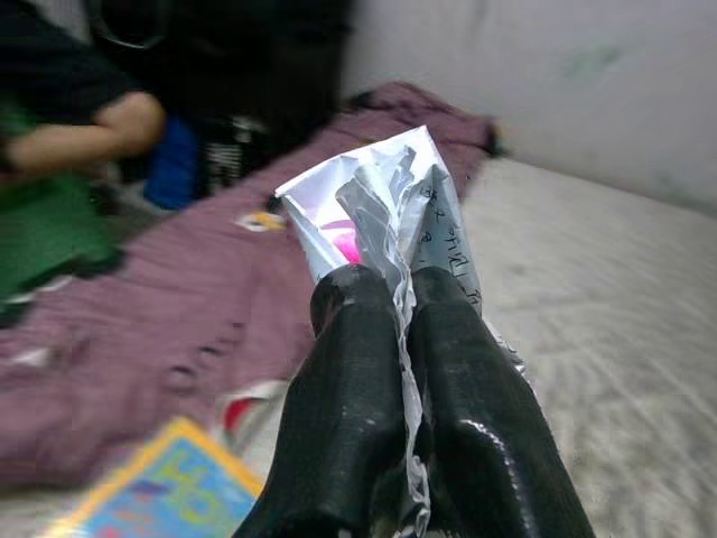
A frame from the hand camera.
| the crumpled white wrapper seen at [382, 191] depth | 0.109 metres |
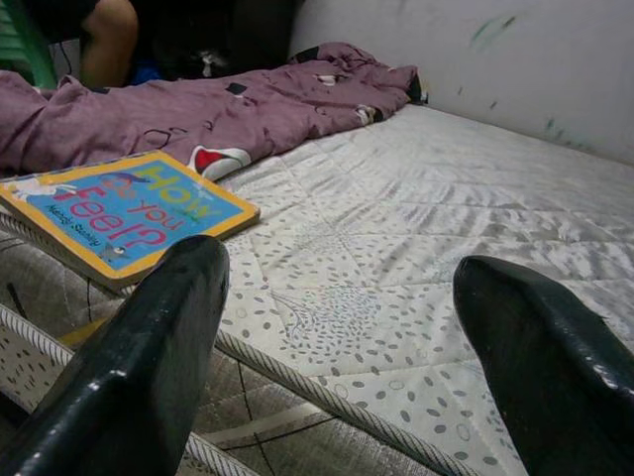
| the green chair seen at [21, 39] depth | 1.006 metres |
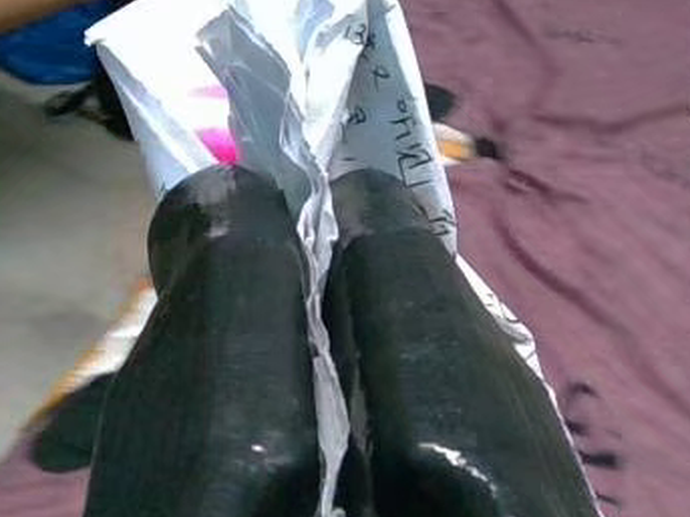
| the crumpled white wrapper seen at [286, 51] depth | 0.098 metres |
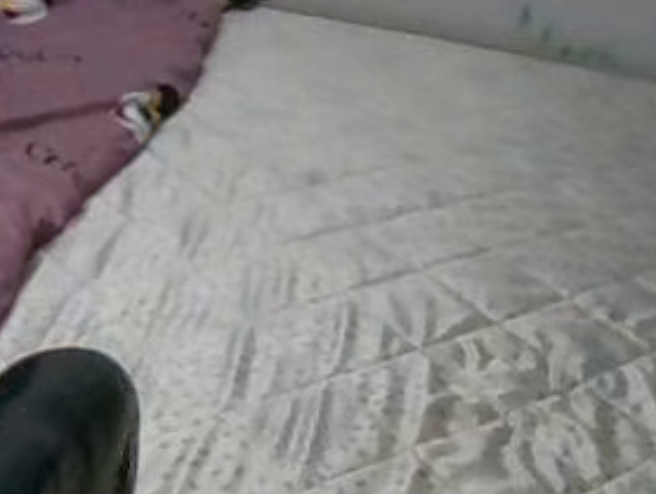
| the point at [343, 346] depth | 0.778 metres |
